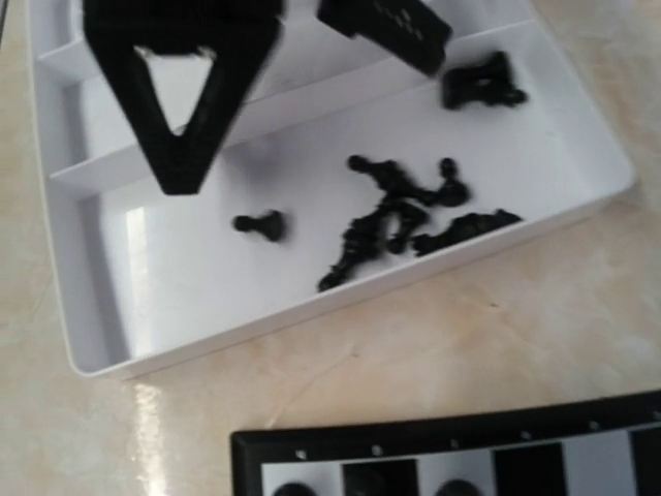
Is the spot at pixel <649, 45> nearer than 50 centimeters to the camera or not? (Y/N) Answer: Y.
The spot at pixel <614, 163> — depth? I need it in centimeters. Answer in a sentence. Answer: Looking through the camera, the spot at pixel <614, 163> is about 23.1 centimeters away.
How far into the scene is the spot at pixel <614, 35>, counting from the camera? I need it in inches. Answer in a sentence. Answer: Along the camera's viewing axis, the spot at pixel <614, 35> is 11.3 inches out.
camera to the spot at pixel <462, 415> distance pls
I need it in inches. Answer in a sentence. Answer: The z-distance from the camera to the spot at pixel <462, 415> is 8.4 inches.
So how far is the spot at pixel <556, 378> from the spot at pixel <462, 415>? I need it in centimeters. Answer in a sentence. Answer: distance from the spot at pixel <556, 378> to the spot at pixel <462, 415> is roughly 5.3 centimeters
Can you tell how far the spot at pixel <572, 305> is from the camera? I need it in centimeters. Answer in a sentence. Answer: The spot at pixel <572, 305> is at a depth of 24.0 centimeters.
